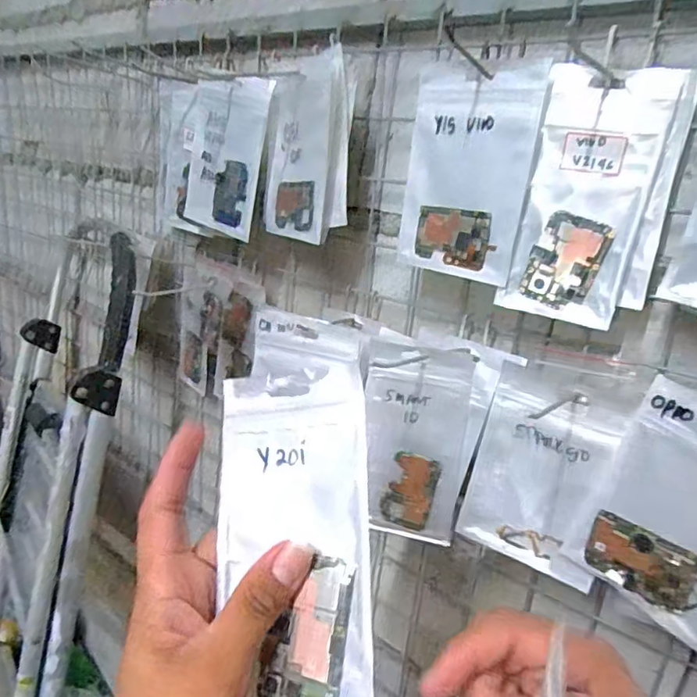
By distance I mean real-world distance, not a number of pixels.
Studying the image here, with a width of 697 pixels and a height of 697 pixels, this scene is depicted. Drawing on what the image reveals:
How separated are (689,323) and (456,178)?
198 millimetres

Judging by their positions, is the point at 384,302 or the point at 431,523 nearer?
the point at 431,523

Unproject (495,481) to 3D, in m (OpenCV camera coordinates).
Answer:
(0.116, 0.106, 0.436)

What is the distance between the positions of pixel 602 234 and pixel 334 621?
300 mm

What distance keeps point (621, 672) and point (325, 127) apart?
428 millimetres

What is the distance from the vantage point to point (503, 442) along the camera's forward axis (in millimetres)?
427

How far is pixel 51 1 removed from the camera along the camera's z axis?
84.2 cm

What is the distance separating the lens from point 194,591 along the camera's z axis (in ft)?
0.843

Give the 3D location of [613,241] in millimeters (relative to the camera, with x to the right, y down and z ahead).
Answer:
(180, -73, 374)

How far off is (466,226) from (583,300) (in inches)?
3.99

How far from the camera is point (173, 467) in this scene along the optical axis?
282mm

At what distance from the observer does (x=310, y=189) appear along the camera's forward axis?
497 mm

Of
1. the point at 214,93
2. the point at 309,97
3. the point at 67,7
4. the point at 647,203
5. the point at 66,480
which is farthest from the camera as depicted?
the point at 67,7

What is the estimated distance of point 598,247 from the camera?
1.244 ft

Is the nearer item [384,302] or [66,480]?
[384,302]

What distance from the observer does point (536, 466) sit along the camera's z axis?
16.46 inches

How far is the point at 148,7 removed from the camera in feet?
2.311

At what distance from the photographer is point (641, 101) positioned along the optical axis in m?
0.356

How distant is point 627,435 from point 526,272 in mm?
133

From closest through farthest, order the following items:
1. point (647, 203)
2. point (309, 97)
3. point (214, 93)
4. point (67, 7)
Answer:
point (647, 203) → point (309, 97) → point (214, 93) → point (67, 7)

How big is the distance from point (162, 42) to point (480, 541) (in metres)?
0.665

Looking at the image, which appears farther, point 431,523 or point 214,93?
point 214,93

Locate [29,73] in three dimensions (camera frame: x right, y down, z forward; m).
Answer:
(-0.519, -0.447, 0.895)
